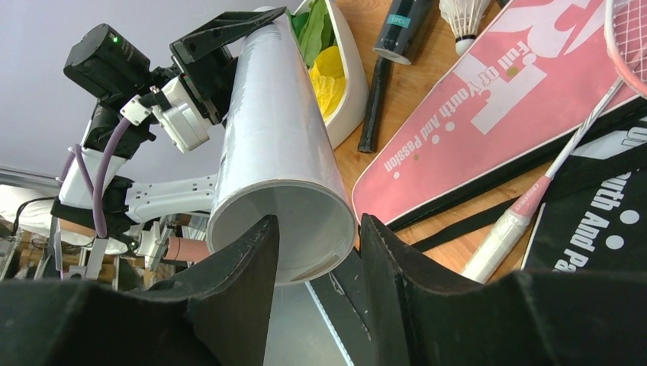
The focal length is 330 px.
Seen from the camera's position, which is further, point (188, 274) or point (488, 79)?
point (488, 79)

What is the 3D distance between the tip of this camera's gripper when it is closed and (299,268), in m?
0.026

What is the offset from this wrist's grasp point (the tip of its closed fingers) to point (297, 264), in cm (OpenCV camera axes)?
(-0.5, 2.2, 0.9)

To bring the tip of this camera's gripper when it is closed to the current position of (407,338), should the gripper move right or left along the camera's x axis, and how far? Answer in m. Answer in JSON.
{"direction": "right", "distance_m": 0.025}

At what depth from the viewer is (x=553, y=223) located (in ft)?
1.030

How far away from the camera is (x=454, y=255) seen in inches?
15.73

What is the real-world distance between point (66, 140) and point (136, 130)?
475 mm

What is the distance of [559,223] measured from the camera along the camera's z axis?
1.018 feet

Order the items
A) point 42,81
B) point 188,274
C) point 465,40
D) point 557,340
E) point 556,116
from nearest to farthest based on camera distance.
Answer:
1. point 557,340
2. point 188,274
3. point 556,116
4. point 465,40
5. point 42,81

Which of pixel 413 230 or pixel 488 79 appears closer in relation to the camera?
pixel 488 79

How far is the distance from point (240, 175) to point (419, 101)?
42.3 centimetres

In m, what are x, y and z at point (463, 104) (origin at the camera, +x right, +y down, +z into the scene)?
(0.172, -0.092, 0.390)

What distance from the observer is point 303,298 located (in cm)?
60.6

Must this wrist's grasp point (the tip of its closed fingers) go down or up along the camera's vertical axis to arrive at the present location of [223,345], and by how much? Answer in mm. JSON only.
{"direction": "down", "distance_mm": 18}

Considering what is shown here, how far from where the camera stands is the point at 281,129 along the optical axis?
0.536 feet

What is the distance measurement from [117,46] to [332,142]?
357 millimetres

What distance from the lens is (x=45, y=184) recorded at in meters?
0.740

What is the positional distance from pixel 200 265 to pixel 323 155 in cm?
8.3

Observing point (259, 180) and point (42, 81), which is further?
point (42, 81)

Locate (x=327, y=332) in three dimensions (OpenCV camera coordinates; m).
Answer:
(0.012, 0.249, 0.535)

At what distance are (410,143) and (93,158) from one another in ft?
1.408

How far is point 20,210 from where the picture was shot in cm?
72.4

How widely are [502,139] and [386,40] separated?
24.2 cm

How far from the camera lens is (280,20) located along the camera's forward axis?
0.349 meters

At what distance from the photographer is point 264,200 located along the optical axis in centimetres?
15.6

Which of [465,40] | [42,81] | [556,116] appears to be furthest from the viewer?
[42,81]

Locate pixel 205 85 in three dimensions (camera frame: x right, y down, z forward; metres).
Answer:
(-0.119, -0.099, 0.339)
